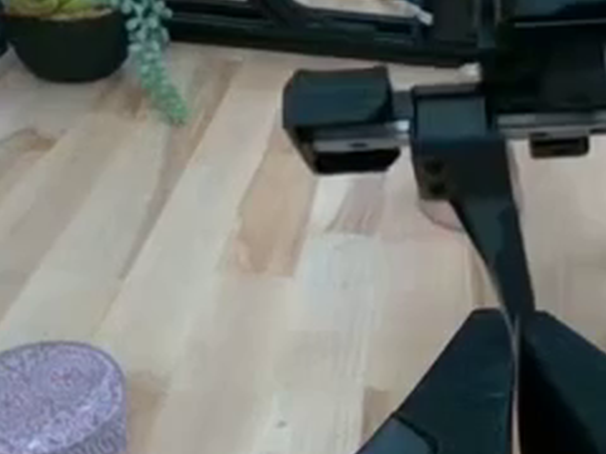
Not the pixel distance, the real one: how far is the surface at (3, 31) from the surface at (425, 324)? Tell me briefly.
Estimated: 407 mm.

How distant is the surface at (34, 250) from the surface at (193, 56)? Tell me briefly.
Straight line: 292 mm.

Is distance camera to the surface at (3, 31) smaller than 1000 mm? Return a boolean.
True

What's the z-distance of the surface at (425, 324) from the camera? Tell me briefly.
Roughly 424 mm from the viewpoint.

